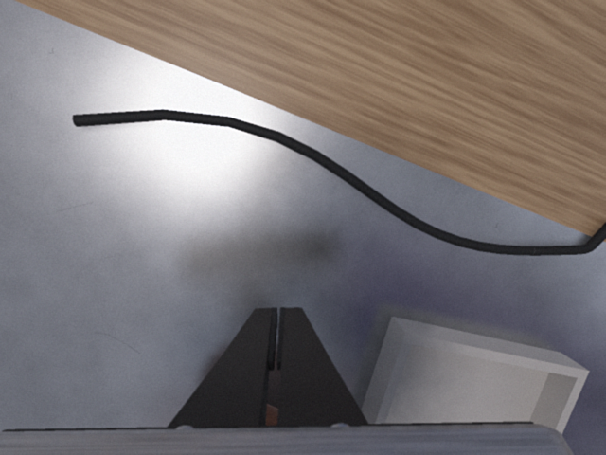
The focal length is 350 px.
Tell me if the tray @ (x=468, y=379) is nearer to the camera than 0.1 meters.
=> No.
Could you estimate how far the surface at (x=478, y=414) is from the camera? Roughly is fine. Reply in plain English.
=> That's 0.21 meters.
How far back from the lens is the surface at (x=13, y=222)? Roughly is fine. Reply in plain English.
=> It's 0.16 meters away.
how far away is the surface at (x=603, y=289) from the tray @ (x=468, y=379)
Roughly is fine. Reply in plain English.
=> 0.10 meters or so.
